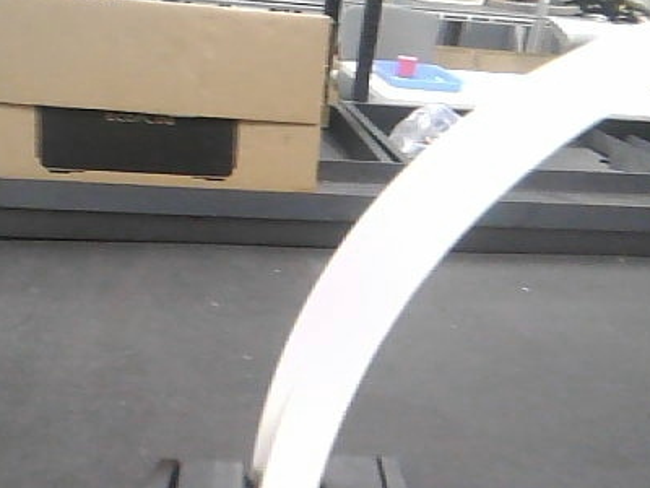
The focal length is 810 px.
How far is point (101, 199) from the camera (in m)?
1.015
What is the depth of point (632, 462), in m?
0.704
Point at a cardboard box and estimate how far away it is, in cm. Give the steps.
Position in the image: (65, 87)
Edge pixels: (118, 180), (132, 0)
Size in pixels = sqrt((132 - 118)^2 + (180 - 0)^2) = 181 px
True size: about 22.2 cm
Depth = focal length * true size / size in pixels = 810 * 22.2 / 181 = 99.3 cm
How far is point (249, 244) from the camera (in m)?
1.073
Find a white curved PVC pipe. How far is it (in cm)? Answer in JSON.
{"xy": [460, 176], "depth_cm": 9.4}
